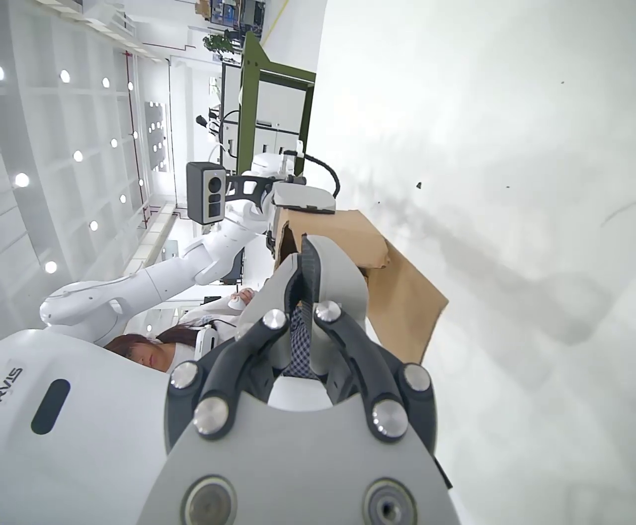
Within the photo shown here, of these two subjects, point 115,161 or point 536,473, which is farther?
point 115,161

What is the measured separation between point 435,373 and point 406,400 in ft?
0.846

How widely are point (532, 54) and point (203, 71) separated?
7323 millimetres

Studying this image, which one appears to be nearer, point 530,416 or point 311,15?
point 530,416

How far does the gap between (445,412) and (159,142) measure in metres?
7.841

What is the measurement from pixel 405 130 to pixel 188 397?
35.5 cm

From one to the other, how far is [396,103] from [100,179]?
682.9cm

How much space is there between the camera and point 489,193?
20.3 centimetres

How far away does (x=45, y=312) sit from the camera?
0.414m

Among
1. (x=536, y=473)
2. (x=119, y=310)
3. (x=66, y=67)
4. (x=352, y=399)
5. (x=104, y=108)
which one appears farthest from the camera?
(x=104, y=108)

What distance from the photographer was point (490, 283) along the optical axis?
0.204 meters

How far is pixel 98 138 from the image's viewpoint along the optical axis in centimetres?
491.0

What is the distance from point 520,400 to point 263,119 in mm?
1862

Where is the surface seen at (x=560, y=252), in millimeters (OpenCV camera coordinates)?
(180, -1, 153)

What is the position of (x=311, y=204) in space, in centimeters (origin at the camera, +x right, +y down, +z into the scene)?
(0.3, -4.6, 21.8)

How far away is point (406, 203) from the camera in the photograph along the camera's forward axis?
12.20 inches

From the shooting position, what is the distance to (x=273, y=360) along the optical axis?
8.4cm

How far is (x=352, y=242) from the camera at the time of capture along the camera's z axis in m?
0.188

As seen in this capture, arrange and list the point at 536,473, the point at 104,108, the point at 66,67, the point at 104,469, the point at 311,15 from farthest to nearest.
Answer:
the point at 104,108 → the point at 66,67 → the point at 311,15 → the point at 104,469 → the point at 536,473

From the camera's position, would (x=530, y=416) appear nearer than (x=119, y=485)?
Yes

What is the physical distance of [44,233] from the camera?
3861 millimetres

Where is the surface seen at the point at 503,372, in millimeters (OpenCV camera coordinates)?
(170, 102, 192)

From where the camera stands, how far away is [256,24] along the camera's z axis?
14.226 feet
